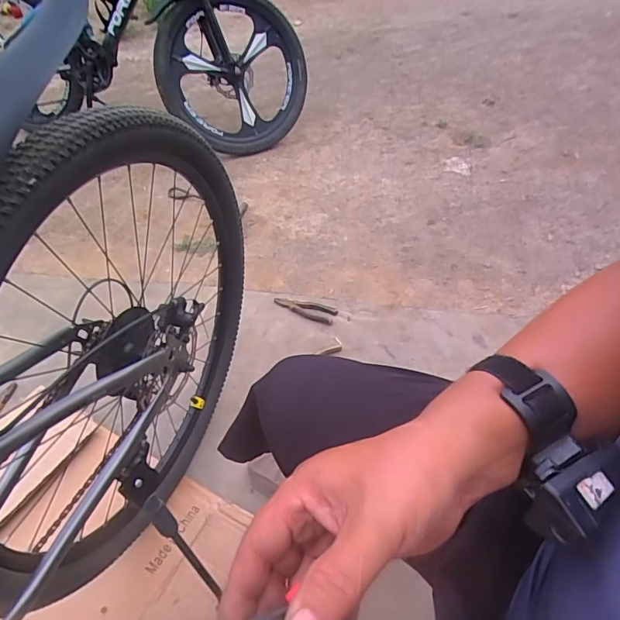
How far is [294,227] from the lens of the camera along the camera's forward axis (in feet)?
4.374

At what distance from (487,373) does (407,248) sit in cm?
100.4

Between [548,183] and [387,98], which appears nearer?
[548,183]

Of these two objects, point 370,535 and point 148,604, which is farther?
point 148,604

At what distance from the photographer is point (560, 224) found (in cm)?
128.8

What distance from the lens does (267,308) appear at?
111.6 cm

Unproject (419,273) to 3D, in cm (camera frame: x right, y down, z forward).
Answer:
(28.7, -9.6, 118.6)

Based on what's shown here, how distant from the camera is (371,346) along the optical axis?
1.039m

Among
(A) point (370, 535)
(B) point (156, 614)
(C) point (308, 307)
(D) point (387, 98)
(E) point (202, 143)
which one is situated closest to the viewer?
(A) point (370, 535)

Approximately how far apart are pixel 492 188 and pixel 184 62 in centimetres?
106.6

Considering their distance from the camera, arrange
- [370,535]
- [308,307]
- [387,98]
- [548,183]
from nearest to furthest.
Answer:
1. [370,535]
2. [308,307]
3. [548,183]
4. [387,98]

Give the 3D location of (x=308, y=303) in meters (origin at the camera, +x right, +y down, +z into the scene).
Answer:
(-0.003, -0.016, 1.125)

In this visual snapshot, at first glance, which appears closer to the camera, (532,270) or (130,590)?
(130,590)

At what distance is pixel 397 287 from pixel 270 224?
1.427 feet

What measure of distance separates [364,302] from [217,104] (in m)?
1.370

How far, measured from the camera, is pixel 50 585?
0.589 meters

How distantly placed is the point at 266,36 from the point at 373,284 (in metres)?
0.925

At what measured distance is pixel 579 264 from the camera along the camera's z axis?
1.175 m

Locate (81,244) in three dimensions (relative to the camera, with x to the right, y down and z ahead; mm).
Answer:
(-681, -195, 1354)

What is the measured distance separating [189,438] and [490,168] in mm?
1252

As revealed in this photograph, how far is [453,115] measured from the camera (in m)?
1.734

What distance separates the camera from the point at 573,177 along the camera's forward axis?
1.417 meters

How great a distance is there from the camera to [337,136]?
165.2 cm
